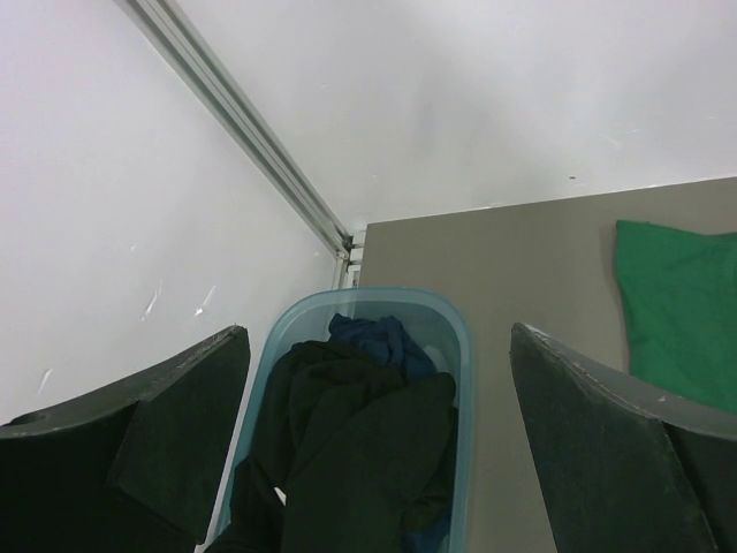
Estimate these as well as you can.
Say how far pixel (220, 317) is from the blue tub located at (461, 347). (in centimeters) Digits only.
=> 25.6
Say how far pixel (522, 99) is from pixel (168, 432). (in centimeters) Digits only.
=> 46.7
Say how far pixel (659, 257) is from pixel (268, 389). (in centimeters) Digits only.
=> 44.8
